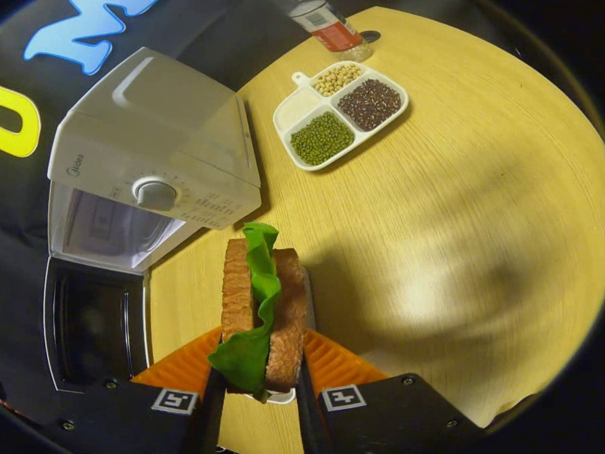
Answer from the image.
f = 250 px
Locate a sandwich and estimate the distance from the camera (inches). (Use 'not visible' if it's out of view.)
(x=261, y=303), 4 in

Would you say the spot at pixel (x=334, y=177) is behind the spot at pixel (x=275, y=170), depth-wise, from the camera's view? True or false?
False

What is the true 3D distance from the open microwave at (x=148, y=176) to the spot at pixel (x=150, y=157)? (Unit: inches) Round it. Number only. (Use 'not visible' if it's out of view.)
1

Tell me how far into the scene the spot at pixel (x=410, y=155) sits, measured from the camera. (Unit: inches) Round it. Number only.
8

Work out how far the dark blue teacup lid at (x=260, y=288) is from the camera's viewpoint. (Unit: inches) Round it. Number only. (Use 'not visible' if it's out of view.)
not visible

